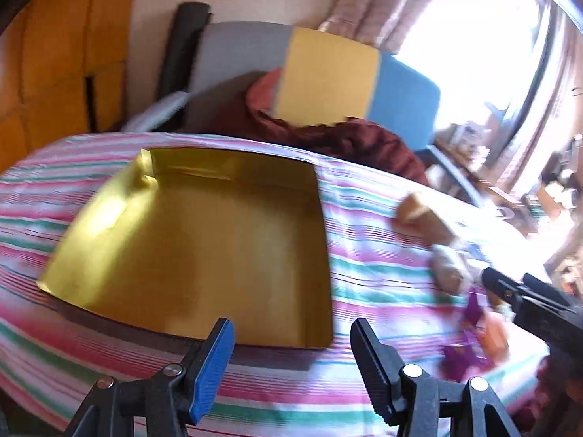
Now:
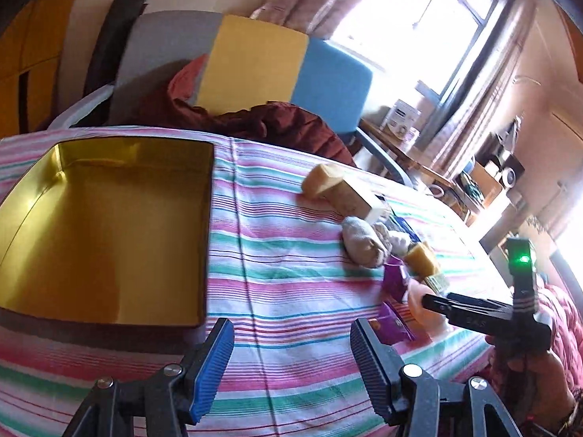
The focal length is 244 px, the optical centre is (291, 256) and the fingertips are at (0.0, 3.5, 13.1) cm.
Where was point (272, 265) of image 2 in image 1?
[373, 289]
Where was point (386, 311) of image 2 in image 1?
[466, 337]
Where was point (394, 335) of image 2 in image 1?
[470, 360]
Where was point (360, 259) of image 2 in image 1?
[447, 286]
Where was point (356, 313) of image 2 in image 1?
[442, 337]
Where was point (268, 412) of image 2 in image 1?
[365, 424]
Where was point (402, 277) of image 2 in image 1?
[481, 306]
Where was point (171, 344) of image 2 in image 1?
[281, 360]
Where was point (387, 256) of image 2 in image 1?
[468, 284]
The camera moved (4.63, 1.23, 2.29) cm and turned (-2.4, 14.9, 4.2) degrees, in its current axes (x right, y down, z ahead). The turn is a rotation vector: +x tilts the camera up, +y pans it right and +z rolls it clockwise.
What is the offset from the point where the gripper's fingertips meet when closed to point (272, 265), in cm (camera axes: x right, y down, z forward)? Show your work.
Same point in image 1: (373, 289)
Lens distortion: too large to triangulate
Depth by eye ≈ 27.1 cm
Right of the camera = (x - centre x) * depth / focal length = (272 - 291) * 27.1 / 244 = -2.1 cm
Down from the camera = (y - centre y) * depth / focal length = (265 - 256) * 27.1 / 244 = 1.0 cm
Offset = (right, down, depth) - fingertips = (-2.1, 1.0, 27.1) - (0.0, 3.5, 13.1) = (-2.1, -2.5, 14.0) cm
Between the fingers? no
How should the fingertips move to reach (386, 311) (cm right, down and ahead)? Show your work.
Same point in image 1: (466, 337)
Lens distortion: too large to triangulate
Depth by eye ≈ 23.5 cm
Right of the camera ≈ 9.8 cm
Down from the camera ≈ 5.6 cm
Offset = (right, down, depth) - fingertips = (9.8, 5.6, 23.5) - (0.0, 3.5, 13.1) = (9.8, 2.1, 10.4) cm
Between the fingers? no
